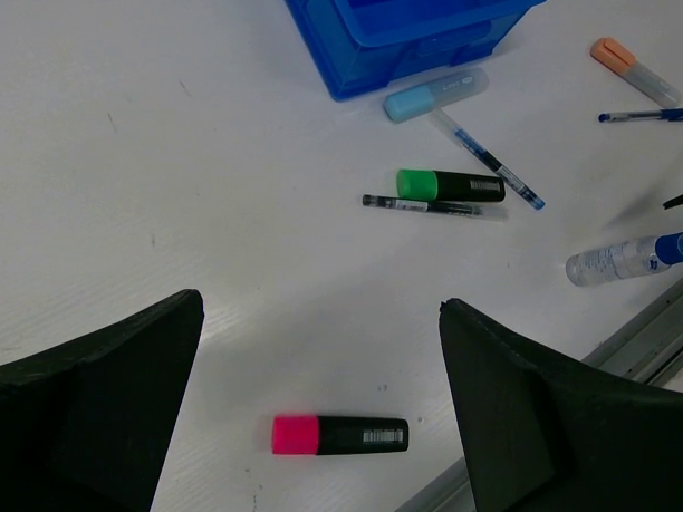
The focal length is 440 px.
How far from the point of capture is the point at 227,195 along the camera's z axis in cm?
35.4

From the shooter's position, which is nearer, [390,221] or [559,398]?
[559,398]

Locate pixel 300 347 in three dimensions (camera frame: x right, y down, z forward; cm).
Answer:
(-3.2, 7.2, 34.3)

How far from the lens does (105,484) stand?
0.090 metres

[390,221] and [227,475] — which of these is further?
[390,221]

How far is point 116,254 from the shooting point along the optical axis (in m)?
0.322

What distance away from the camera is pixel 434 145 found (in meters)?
0.416

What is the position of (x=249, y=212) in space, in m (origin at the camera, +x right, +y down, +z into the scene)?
(-0.075, -0.035, 0.356)

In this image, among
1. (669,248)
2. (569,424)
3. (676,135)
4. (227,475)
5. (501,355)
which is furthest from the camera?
(676,135)

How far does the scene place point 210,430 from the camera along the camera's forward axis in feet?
1.031

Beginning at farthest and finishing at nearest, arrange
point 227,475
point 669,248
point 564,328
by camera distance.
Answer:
point 564,328 > point 669,248 > point 227,475

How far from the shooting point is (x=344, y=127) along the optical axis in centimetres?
39.5

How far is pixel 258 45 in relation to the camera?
1.282 feet

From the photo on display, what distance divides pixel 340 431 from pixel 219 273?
0.150m

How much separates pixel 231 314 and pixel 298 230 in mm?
87

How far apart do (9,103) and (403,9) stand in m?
0.359

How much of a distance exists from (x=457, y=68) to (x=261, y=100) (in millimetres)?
205

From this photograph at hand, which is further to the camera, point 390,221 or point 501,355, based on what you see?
point 390,221

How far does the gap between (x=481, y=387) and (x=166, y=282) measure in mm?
276

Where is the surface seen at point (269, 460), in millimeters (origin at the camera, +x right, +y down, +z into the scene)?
(-53, 150, 320)

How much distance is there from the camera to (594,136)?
0.472 meters

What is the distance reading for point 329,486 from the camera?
0.328 metres

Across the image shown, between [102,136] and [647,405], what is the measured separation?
38.0 cm
